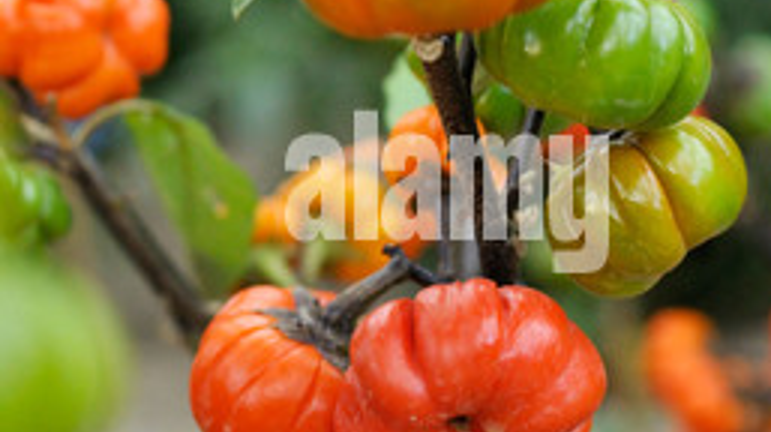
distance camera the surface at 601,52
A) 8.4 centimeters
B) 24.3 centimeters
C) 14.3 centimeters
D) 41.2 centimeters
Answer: D
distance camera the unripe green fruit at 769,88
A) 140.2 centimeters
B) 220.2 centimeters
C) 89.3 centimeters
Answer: C
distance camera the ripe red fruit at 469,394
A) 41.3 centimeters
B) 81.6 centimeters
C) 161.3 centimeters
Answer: A
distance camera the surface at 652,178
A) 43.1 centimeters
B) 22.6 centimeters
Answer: A
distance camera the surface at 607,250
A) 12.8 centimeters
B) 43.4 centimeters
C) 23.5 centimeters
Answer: B
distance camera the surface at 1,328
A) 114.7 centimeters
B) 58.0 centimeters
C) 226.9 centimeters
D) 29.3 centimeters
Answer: D
